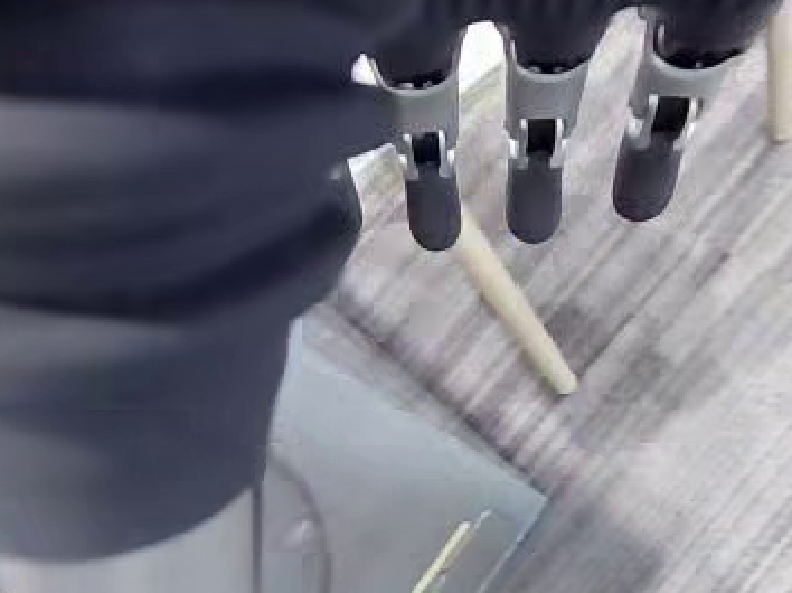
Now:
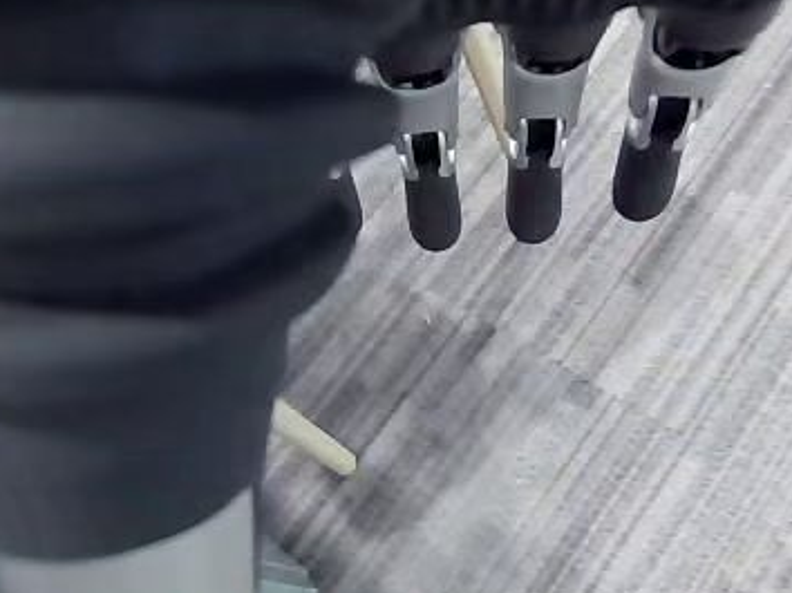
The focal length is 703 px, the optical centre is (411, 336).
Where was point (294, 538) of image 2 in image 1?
[513, 449]
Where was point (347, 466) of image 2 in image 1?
[568, 384]
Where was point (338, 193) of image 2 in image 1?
on the gripper
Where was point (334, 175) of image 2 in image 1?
on the gripper
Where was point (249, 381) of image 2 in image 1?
on the gripper
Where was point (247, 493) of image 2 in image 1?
on the gripper
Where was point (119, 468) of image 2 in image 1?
on the gripper
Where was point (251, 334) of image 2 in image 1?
on the gripper
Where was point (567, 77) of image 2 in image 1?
on the gripper
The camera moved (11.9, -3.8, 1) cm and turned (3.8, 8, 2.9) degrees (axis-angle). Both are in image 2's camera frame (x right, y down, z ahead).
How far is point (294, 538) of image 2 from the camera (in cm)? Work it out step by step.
Same point in image 1: (513, 449)
Lens distortion: small
Corrected for the turn = (513, 449) rotated by (-3.8, -8, -2.9) degrees = (422, 493)
Shift in x = 422 - 294 = 128 px
Pixels from centre = 422 - 411 = 11 px
Depth = (focal length * move right - pixels from centre * move ahead) / shift = (703 * 11.9 - 11 * 1) / 128 = (8365.7 - 11) / 128 = 8354.7 / 128 = 65.3 cm
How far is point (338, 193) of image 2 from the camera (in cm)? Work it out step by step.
Same point in image 1: it moves with the camera, so can't triangulate
Depth by eye: about 6.5 cm
